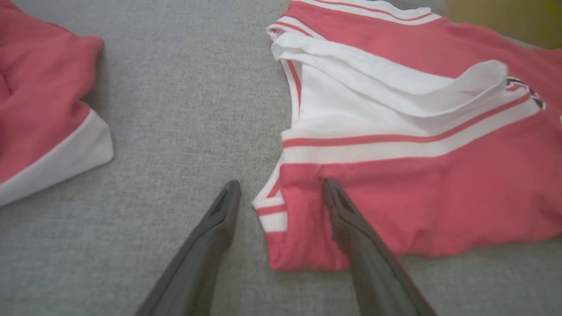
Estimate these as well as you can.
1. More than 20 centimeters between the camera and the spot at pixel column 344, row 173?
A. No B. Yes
A.
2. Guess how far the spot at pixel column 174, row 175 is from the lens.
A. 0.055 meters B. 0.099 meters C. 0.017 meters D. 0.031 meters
B.
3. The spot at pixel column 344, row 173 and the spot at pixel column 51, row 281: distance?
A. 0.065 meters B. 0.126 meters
B.
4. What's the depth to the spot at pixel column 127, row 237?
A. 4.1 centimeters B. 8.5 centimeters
B.
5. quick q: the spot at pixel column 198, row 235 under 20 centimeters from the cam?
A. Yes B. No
A.
